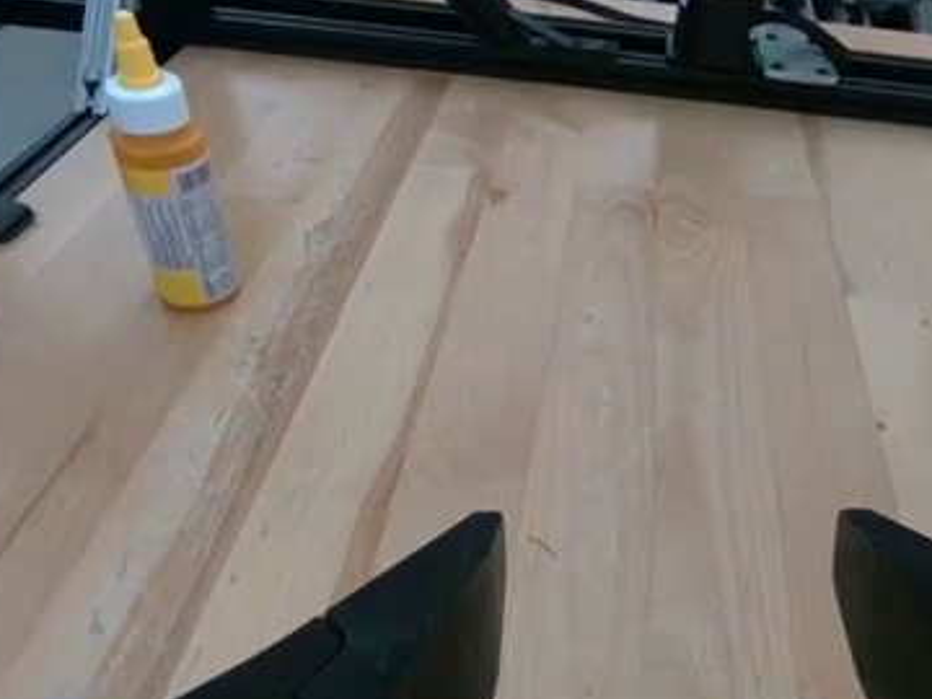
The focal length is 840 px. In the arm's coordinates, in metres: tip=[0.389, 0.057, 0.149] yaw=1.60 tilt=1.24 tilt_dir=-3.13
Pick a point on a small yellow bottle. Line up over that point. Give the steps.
Small yellow bottle: pixel (159, 146)
Going straight down, the gripper lands: below the picture
Gap right in the picture ≈ -0.170 m
Gap up in the picture ≈ 0.232 m
Picture right, in the arm's axes = (cos(yaw), sin(yaw)) = (cos(1.60), sin(1.60)) = (-0.029, 1.000)
Picture up, in the arm's axes = (-sin(yaw), cos(yaw)) = (-1.000, -0.029)
Move = gap right × picture right + gap up × picture up = -0.170 × (-0.029, 1.000) + 0.232 × (-1.000, -0.029) = (-0.227, -0.177) m
Target = tip + move = (0.389, 0.057) + (-0.227, -0.177) = (0.162, -0.120) m
Length of the move = √((-0.227)² + (-0.177)²) = 0.288 m
Lined up already (within 0.02 m)? 0.288 ≥ 0.02, so no
